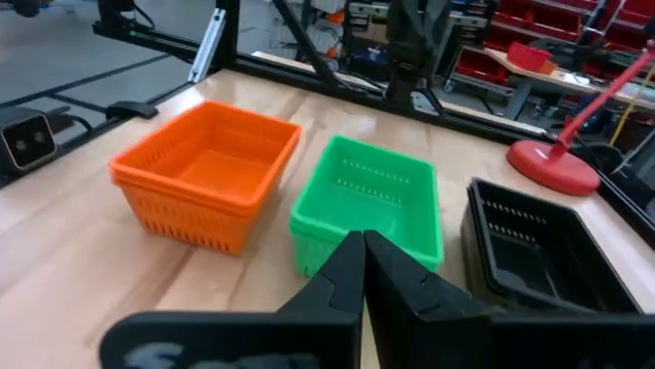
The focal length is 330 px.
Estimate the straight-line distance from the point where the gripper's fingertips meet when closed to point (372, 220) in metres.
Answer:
0.23

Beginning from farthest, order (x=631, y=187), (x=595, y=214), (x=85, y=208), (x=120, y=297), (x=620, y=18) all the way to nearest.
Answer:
(x=620, y=18), (x=631, y=187), (x=595, y=214), (x=85, y=208), (x=120, y=297)

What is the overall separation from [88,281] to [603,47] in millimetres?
3395

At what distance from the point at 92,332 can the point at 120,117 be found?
31.0 cm

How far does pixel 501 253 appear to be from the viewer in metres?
0.34

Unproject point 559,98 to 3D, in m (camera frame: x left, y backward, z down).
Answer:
(-2.002, -2.883, -0.770)

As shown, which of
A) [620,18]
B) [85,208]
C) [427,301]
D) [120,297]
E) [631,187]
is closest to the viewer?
[427,301]

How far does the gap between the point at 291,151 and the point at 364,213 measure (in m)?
0.10

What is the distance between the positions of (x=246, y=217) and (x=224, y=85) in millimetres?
415

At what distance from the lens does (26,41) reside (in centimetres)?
243.0

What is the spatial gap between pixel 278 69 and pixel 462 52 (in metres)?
3.03

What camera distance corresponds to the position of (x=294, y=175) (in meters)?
0.39

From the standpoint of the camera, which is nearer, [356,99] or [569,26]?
[356,99]

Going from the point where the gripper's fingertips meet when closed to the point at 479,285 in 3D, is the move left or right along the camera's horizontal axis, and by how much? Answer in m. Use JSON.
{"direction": "right", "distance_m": 0.108}

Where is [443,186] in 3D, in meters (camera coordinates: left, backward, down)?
(-0.152, -0.446, -0.001)

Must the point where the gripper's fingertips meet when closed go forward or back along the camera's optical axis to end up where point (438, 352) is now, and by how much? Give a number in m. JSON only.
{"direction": "back", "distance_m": 0.059}

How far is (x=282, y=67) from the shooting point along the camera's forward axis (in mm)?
663

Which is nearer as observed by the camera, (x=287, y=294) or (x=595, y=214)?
(x=287, y=294)

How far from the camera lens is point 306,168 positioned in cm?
40.9

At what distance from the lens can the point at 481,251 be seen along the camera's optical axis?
272mm

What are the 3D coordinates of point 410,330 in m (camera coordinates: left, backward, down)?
(-0.015, -0.061, 0.027)

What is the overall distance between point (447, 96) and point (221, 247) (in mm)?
3283

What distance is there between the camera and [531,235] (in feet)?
1.17

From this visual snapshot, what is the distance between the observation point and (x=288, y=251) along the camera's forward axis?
0.958 ft

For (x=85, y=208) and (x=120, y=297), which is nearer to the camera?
(x=120, y=297)

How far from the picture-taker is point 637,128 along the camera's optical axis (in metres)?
2.44

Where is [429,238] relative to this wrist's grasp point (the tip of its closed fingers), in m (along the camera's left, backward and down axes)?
(-0.065, -0.146, 0.021)
